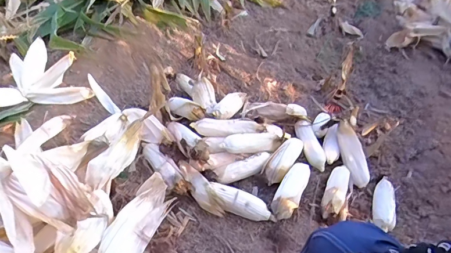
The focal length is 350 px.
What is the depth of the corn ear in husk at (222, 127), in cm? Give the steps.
Opposite edges: (191, 127), (264, 127)
True span: about 24.7 cm
Apparent span = 264 - 191 = 73 px
Depth = focal length * true span / apparent span = 350 * 24.7 / 73 = 118.4 cm
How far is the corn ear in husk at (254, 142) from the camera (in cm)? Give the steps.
Opposite edges: (219, 144), (281, 142)
True span: about 20.8 cm
Apparent span = sqrt((281 - 219)^2 + (144 - 142)^2) = 62 px
Depth = focal length * true span / apparent span = 350 * 20.8 / 62 = 117.4 cm
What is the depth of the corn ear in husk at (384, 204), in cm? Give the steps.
Opposite edges: (385, 176), (384, 231)
True span: about 17.4 cm
Apparent span = sqrt((385 - 384)^2 + (231 - 176)^2) = 55 px
Depth = focal length * true span / apparent span = 350 * 17.4 / 55 = 110.7 cm
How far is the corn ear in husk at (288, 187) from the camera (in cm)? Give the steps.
Opposite edges: (301, 162), (278, 220)
True span: about 18.9 cm
Apparent span = sqrt((301 - 278)^2 + (220 - 162)^2) = 62 px
Depth = focal length * true span / apparent span = 350 * 18.9 / 62 = 106.7 cm
